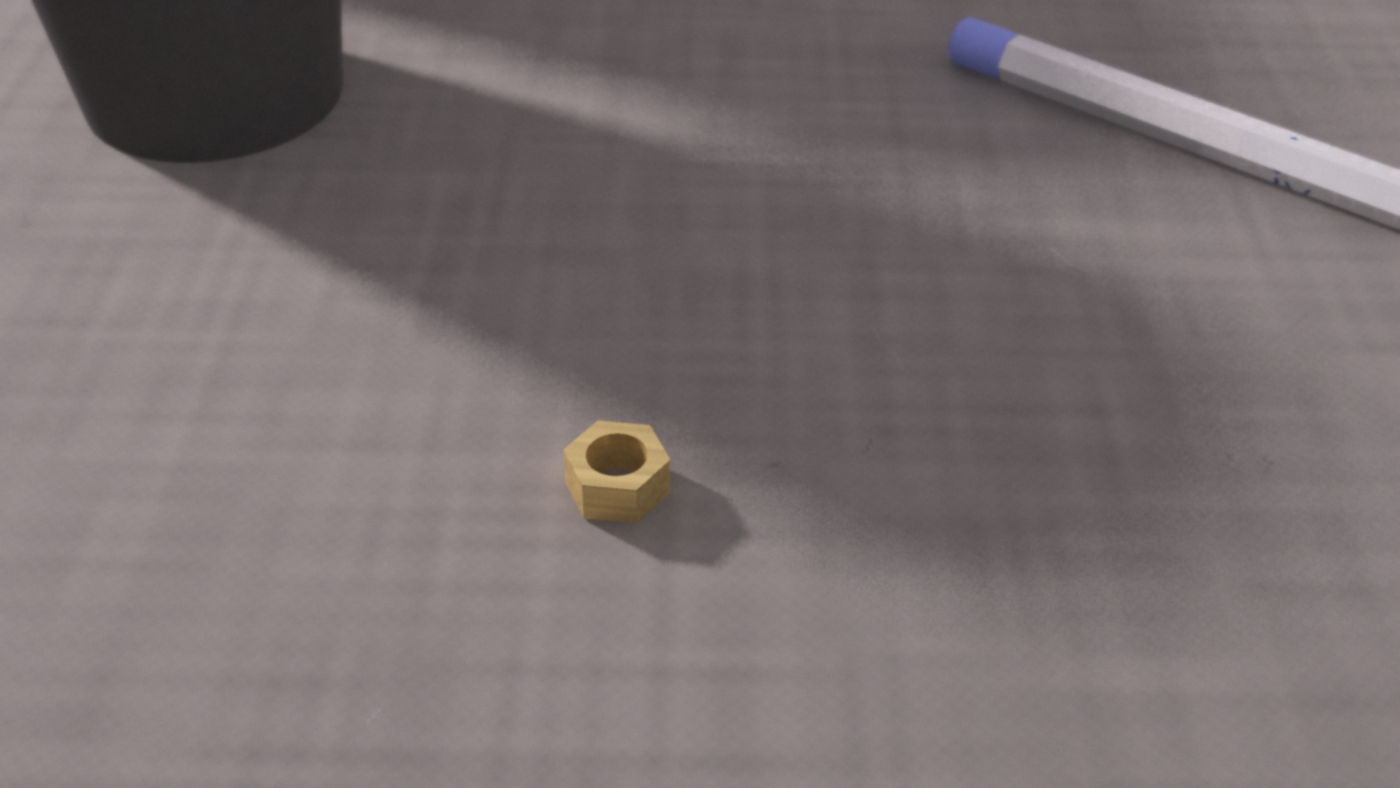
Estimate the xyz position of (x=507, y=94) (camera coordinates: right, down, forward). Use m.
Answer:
(-0.037, -0.057, 0.296)

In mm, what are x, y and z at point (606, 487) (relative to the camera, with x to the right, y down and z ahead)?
(-13, 13, 209)

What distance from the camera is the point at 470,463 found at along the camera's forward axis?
0.727ft

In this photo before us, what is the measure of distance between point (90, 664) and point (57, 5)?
0.396ft

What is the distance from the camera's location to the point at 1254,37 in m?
0.32

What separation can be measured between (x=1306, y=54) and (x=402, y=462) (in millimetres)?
202

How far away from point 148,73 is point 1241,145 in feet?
0.62

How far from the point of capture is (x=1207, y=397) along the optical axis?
0.767 ft

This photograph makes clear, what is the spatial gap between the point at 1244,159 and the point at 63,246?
204 mm

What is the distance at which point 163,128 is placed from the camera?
272 millimetres

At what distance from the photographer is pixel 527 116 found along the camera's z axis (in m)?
0.29

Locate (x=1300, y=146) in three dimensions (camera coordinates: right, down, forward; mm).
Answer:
(104, -43, 270)

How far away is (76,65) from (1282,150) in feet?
0.69

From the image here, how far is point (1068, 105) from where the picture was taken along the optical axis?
0.966ft

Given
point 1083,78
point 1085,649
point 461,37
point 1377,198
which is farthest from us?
point 461,37

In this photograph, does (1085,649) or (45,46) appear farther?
(45,46)

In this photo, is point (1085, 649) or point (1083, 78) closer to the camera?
point (1085, 649)

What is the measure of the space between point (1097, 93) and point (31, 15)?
8.39 inches

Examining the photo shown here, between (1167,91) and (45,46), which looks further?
(45,46)

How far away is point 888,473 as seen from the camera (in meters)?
0.22

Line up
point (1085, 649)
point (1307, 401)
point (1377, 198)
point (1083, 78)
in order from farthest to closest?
point (1083, 78)
point (1377, 198)
point (1307, 401)
point (1085, 649)

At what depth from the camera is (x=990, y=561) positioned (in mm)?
209

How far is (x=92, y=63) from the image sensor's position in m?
0.27
